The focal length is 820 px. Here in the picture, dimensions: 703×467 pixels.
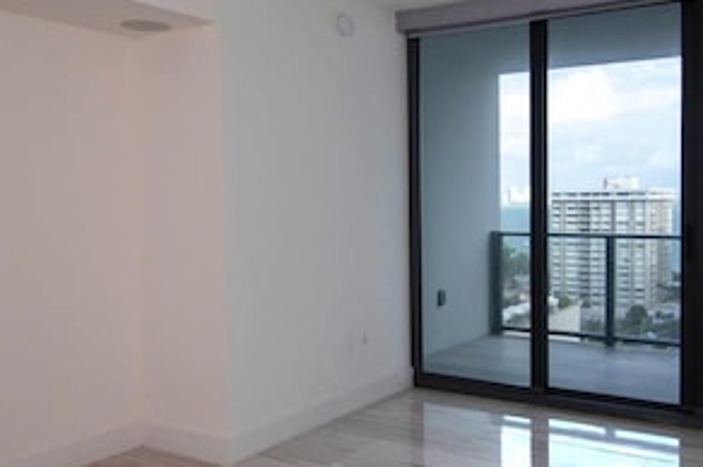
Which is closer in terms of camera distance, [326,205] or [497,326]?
[326,205]

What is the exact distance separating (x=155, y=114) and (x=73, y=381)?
1385mm

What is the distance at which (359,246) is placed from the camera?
16.3ft

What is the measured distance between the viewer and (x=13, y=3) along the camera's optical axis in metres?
3.59

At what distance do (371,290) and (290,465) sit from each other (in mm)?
1452

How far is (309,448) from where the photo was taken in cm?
419

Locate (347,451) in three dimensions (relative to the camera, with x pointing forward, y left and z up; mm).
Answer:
(4126, 18, -1128)

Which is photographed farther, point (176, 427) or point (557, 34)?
point (557, 34)

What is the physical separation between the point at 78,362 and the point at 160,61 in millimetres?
1536

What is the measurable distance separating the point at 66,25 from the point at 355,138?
1697mm

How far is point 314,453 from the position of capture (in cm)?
411

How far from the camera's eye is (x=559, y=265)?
227 inches

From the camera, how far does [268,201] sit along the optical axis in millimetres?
4276

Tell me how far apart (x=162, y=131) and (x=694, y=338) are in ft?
9.87

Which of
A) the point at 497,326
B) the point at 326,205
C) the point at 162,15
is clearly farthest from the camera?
the point at 497,326

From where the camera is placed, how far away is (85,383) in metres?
4.08

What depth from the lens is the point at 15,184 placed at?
380 cm

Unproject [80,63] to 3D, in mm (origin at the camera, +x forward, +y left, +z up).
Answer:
(4091, 1288, 795)

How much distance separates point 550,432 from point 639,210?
172 cm

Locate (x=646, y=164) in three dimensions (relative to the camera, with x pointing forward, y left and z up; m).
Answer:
(4.71, -1.71, 0.39)

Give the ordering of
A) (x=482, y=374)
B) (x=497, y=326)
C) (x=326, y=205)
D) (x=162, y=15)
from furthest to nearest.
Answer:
(x=497, y=326) > (x=482, y=374) > (x=326, y=205) > (x=162, y=15)

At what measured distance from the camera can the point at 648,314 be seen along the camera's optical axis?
5842 millimetres

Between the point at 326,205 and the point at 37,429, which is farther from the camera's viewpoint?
the point at 326,205
